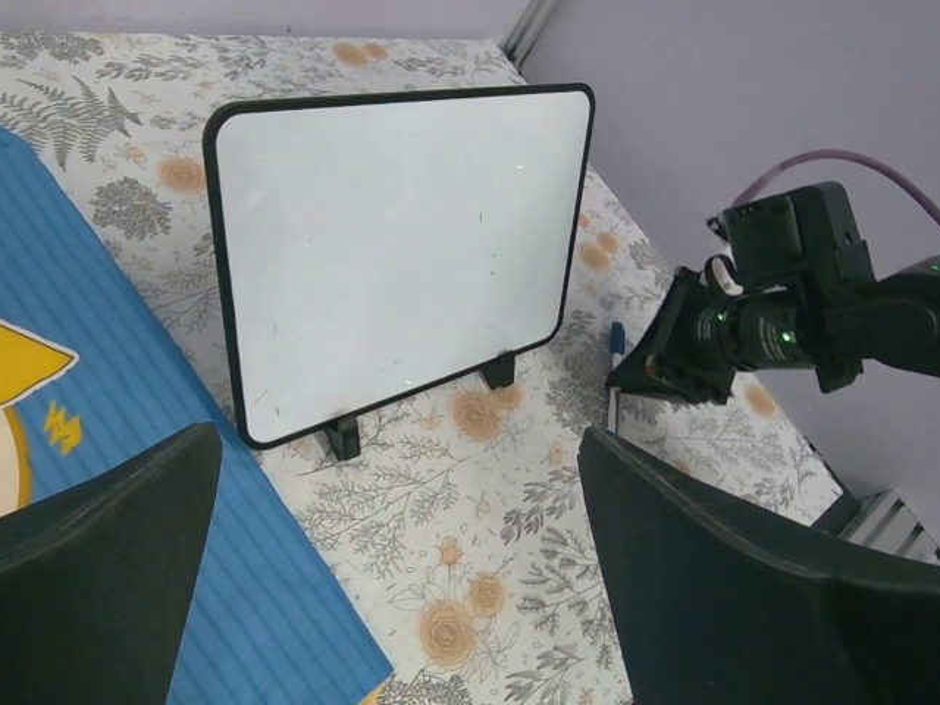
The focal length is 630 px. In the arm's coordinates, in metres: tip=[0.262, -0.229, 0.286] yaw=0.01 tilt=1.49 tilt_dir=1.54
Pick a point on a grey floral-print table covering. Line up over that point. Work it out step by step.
Grey floral-print table covering: pixel (445, 520)
Spot straight below the gripper: (225, 642)
Error right in the picture ≈ 0.145 m
Error up in the picture ≈ 0.097 m
Picture right, in the arm's axes = (cos(yaw), sin(yaw)) = (cos(0.01), sin(0.01)) = (1.000, 0.010)
Picture up, in the arm's axes = (-sin(yaw), cos(yaw)) = (-0.010, 1.000)
Move = error right * picture right + error up * picture up = 0.145 * (1.000, 0.010) + 0.097 * (-0.010, 1.000) = (0.144, 0.098) m
New position = tip + move = (0.262, -0.229) + (0.144, 0.098) = (0.406, -0.131) m
Length of the move = sqrt(0.144^2 + 0.098^2) = 0.174 m
Lined up before moving (within 0.02 m)? 0.174 >= 0.02, so no
